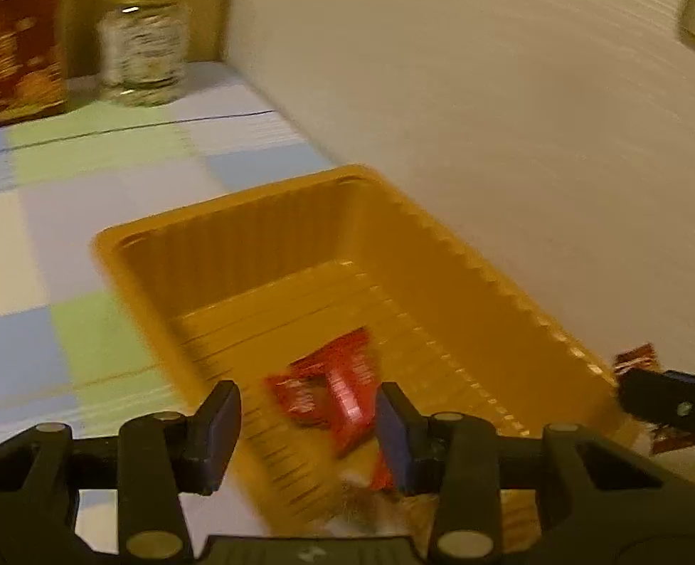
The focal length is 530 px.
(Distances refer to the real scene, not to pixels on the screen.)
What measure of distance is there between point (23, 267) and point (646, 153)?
418 mm

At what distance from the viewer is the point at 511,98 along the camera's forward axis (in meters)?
0.343

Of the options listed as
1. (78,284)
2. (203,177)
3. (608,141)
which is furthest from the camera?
(203,177)

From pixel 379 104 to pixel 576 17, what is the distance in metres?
0.204

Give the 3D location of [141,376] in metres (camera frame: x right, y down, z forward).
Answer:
(-0.120, 0.056, 0.295)

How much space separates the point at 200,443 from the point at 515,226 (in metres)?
0.321

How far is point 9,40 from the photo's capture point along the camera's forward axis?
15.41 inches

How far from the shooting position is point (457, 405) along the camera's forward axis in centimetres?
33.1

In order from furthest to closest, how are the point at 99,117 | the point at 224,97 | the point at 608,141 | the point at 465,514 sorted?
the point at 224,97 → the point at 99,117 → the point at 608,141 → the point at 465,514

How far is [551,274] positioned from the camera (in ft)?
1.169

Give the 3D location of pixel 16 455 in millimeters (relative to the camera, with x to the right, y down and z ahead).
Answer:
(-57, 31, 77)

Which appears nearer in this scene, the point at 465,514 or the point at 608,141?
the point at 465,514

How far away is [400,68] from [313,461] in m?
0.314

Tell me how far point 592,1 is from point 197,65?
1.664 feet

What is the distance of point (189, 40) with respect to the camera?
2.001 feet

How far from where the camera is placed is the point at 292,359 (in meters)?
0.331

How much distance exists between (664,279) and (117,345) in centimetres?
34.0

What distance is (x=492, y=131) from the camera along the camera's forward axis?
36.5 cm

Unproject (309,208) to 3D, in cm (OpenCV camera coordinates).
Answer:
(-2.6, -5.1, 36.9)

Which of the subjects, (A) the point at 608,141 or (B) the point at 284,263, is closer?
(A) the point at 608,141

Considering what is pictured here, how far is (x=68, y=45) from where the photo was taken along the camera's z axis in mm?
509

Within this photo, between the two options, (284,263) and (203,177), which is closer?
(284,263)

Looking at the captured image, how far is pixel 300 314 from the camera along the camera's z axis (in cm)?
36.0
